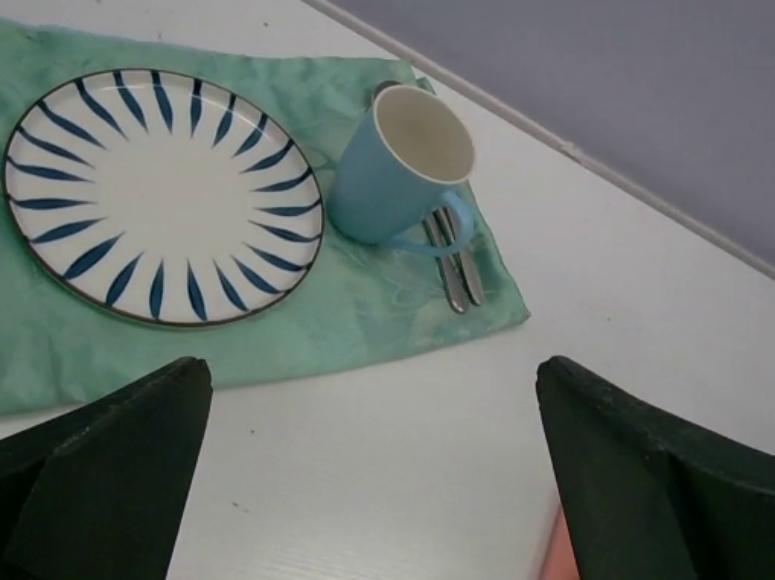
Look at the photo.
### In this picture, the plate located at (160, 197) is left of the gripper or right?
left

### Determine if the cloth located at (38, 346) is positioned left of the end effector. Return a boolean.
true

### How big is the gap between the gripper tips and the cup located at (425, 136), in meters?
0.319 meters

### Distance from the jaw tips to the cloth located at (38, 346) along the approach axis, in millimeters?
100 millimeters

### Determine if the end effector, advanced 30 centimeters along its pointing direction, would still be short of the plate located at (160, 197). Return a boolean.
false

